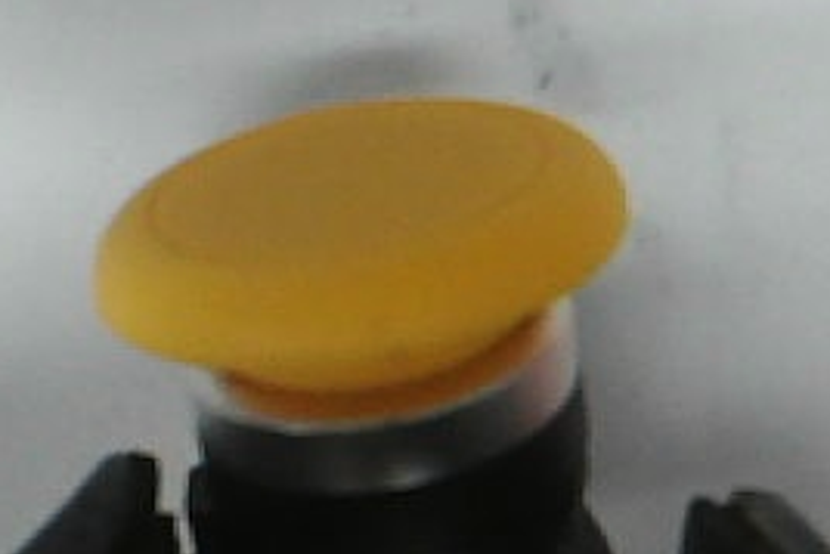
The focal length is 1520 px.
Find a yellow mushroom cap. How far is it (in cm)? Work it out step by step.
Location: (339, 249)
Edges: (98, 284), (625, 209)
Size in the image = √((625 - 98)² + (284 - 209)²) = 532 px
Physical size ≈ 4.0 cm
Distance = focal length · physical size / size in the image = 1520 · 4.0 / 532 = 11.4 cm
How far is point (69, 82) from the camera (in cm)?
15.1
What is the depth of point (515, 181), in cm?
11.5
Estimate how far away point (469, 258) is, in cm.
10.7
